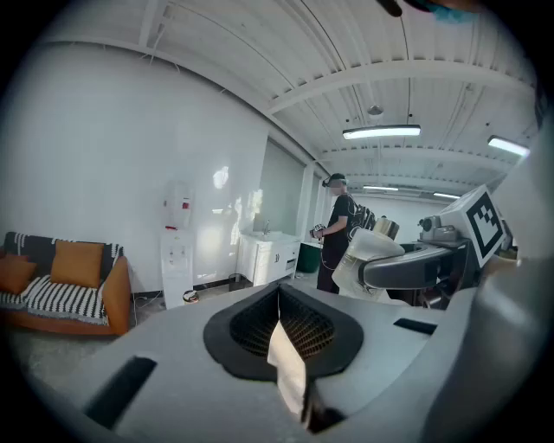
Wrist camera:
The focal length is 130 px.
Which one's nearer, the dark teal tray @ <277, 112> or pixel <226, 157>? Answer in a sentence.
No dark teal tray in view, so I can't say.
camera to pixel <318, 115> distance pls
Tell me briefly.
1.85 m.
Any container in view? Answer yes or no.
Yes
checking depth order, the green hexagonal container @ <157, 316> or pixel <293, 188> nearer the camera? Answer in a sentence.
I can't find the green hexagonal container in this picture.
